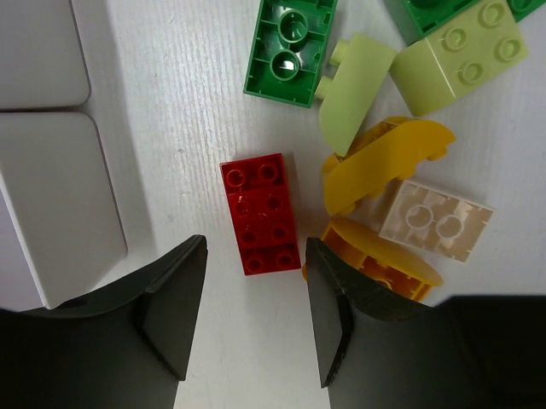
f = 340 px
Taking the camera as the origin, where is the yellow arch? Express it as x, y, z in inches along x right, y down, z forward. 2.1, -0.8, 5.8
